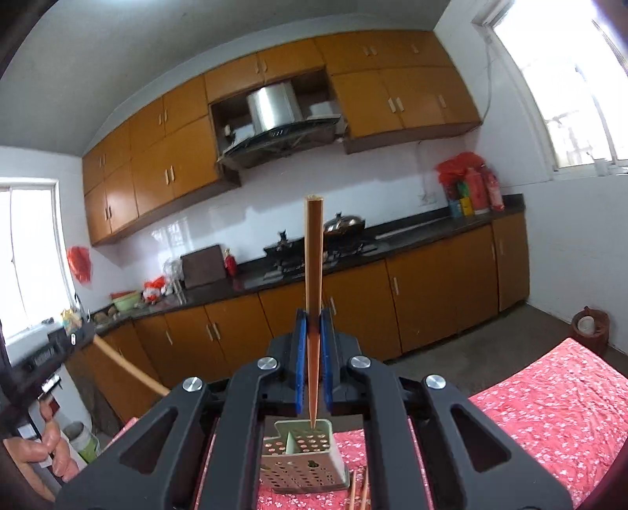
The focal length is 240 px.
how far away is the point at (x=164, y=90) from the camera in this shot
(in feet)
4.8 ft

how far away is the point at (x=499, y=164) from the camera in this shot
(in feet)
4.4 ft

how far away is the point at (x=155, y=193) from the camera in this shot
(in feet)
5.0 ft

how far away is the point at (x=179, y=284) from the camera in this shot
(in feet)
6.2 ft

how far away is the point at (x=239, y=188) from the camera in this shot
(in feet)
6.1 ft

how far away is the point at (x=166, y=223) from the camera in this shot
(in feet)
6.4 ft

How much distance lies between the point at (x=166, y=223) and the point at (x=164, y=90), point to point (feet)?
4.1 ft

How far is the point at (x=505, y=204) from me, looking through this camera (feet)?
4.5 ft

